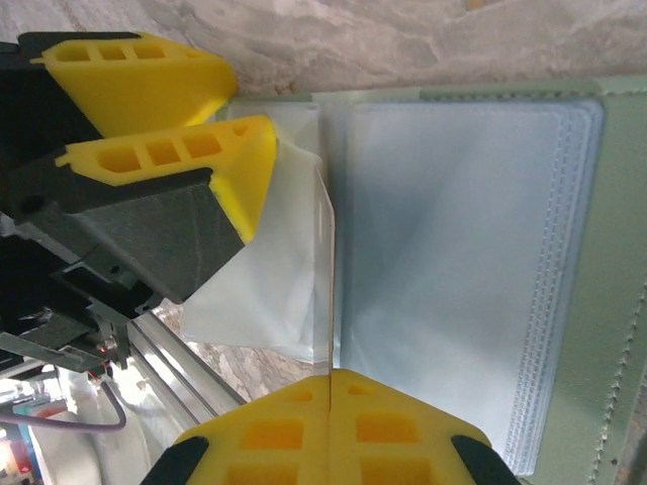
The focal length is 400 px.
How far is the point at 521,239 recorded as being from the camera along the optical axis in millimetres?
97

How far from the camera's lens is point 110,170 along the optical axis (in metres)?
0.109

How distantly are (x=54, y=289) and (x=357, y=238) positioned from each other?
93 millimetres

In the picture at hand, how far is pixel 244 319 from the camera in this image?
0.596ft

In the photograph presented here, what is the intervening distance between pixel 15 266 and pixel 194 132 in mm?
65

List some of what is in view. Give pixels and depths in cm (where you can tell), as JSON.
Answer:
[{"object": "pale green card holder", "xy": [617, 303], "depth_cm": 8.6}, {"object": "black credit card", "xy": [330, 273]}]

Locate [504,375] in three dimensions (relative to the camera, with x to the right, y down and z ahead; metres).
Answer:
(0.050, 0.037, 0.108)

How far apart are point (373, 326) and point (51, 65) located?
13.8 centimetres

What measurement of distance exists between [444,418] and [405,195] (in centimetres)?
6.5

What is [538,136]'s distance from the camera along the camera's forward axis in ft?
0.294

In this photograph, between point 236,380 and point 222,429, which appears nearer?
point 222,429

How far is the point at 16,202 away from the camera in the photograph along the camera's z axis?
9.6cm

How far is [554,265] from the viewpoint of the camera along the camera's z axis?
3.66 inches

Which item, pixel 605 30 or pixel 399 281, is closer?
pixel 605 30

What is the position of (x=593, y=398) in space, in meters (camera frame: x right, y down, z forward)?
(0.065, 0.037, 0.094)

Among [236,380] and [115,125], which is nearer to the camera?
[115,125]

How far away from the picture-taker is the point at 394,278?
0.413 ft

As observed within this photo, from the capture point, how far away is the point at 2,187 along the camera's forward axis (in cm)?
10.3
